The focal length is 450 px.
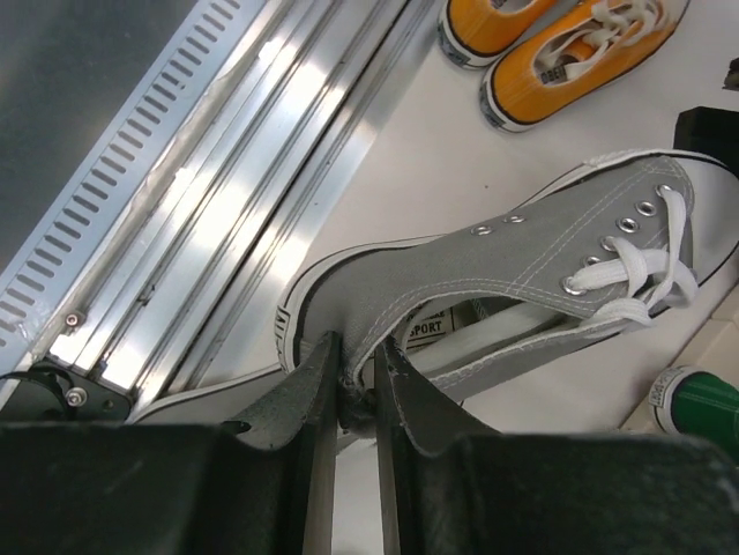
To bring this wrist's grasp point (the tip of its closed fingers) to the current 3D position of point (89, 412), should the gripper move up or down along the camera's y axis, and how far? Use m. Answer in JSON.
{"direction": "down", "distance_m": 0.070}

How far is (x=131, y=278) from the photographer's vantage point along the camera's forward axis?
323 millimetres

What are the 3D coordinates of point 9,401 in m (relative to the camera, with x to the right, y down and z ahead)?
(-0.238, 0.080, 0.295)

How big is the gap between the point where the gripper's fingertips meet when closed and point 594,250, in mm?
87

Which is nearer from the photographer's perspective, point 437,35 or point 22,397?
point 22,397

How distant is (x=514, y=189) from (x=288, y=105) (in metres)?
0.210

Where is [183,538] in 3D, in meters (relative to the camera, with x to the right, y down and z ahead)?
(-0.012, 0.017, 0.029)

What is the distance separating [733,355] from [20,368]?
2.017ft

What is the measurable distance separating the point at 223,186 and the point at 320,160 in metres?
0.079

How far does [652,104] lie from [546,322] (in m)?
0.425

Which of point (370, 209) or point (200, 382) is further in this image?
point (370, 209)

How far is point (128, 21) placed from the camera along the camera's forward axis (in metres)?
0.324

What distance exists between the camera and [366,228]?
37.3cm

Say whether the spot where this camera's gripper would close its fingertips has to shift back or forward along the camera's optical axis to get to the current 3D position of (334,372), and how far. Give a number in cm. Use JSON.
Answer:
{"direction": "back", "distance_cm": 3.7}

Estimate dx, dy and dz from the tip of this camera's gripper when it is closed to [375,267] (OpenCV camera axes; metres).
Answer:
(0.006, -0.025, 0.010)

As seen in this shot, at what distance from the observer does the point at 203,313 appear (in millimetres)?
338

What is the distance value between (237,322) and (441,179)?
0.207 metres

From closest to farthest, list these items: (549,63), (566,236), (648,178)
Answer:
(566,236) < (648,178) < (549,63)

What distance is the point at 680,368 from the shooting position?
407 mm

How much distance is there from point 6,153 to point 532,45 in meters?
0.389

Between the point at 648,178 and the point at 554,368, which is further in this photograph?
the point at 554,368

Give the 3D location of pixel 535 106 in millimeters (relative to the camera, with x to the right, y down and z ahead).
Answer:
(134, -141, 363)

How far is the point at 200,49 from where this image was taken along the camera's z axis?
0.337 meters

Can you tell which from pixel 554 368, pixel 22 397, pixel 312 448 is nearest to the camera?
pixel 312 448

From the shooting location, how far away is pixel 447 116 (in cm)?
39.4

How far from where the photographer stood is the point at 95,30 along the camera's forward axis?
318 mm

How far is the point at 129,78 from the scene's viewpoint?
12.74 inches
